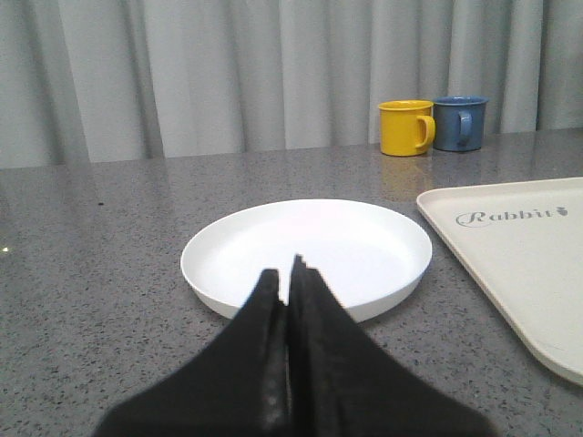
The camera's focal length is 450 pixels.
[request] What's the 3D distance the spot at [318, 136] to the spot at [243, 142]? No need to be exact. Reply in plain English.
[reply] My estimate is 12 cm.
[request] please estimate depth for the spot at [243, 142]
No need to be exact. Reply in plain English.
[reply] 72 cm.
[request] From the camera, how far is the spot at [550, 114]? No need to be exact. Reply in plain English.
[reply] Around 72 cm.
[request] If you stretched a string from the spot at [407, 316] straight to the spot at [283, 142], how long would it be? No need to be exact. Reply in plain English.
[reply] About 49 cm apart.
[request] What depth would a depth sensor at the camera report for the spot at [239, 286]? No need to be exact. Reply in plain English.
[reply] I'd say 32 cm.
